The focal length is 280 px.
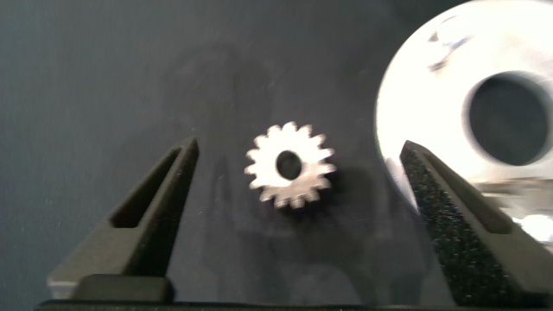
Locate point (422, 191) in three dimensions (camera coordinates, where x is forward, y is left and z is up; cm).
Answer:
(10.6, -5.5, -1.4)

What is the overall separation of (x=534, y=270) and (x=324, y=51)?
139 millimetres

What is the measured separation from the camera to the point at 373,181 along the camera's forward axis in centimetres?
15.7

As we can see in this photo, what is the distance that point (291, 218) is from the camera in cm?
15.8

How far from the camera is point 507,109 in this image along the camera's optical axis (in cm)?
15.5

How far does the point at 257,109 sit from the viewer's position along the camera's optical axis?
0.167 m

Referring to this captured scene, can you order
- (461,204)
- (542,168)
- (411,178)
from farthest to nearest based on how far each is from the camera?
(542,168) > (411,178) > (461,204)

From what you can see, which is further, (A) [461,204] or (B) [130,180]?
(B) [130,180]

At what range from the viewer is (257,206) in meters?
0.160

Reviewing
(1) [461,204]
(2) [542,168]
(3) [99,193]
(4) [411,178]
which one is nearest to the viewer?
(1) [461,204]

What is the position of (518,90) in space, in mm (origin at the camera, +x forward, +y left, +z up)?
(156, -136, 36)

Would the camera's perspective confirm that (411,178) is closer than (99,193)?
Yes

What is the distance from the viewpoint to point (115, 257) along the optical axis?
6.7cm

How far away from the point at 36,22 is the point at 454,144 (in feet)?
0.889

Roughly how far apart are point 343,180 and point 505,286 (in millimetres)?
95

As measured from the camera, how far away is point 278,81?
0.550 ft

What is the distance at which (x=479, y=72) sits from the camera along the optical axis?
0.499ft

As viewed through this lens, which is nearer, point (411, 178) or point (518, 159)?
point (411, 178)

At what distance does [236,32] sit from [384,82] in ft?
0.308

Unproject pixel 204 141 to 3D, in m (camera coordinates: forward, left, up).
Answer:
(0.167, 0.043, 0.008)

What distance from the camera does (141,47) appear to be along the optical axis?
0.583 ft

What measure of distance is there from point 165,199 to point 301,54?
12.1 centimetres

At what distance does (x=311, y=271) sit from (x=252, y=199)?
51mm
